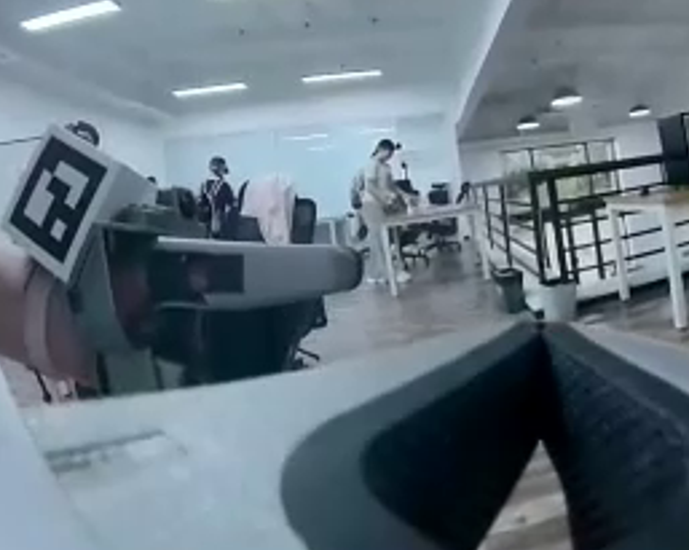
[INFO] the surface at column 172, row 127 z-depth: 270 inches.
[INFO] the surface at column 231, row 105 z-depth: 255 inches.
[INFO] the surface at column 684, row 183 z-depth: 72 inches.
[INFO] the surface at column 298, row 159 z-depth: 248 inches.
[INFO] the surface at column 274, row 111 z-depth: 248 inches.
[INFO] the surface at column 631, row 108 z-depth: 170 inches.
